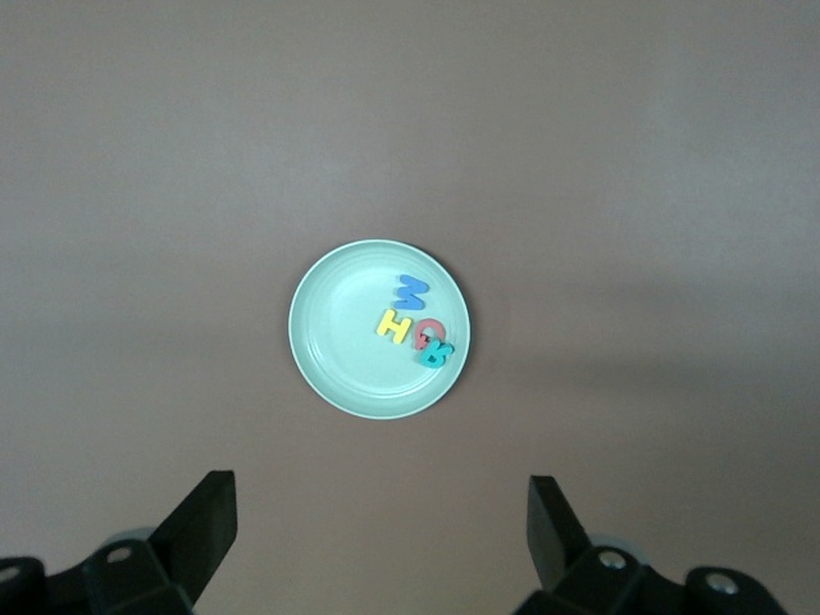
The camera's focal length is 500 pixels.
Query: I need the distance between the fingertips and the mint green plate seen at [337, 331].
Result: The mint green plate seen at [337, 331] lies roughly 16.2 inches from the fingertips.
